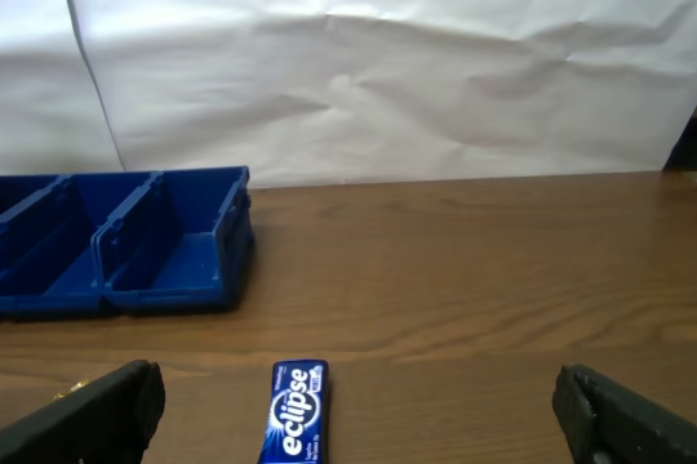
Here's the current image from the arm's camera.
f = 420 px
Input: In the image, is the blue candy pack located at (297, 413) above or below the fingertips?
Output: below
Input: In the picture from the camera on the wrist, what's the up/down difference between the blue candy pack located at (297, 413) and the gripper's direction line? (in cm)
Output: down 14.6
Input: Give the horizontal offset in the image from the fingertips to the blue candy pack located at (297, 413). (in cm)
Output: left 4.3
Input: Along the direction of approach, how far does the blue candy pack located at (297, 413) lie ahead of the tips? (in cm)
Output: 10.4
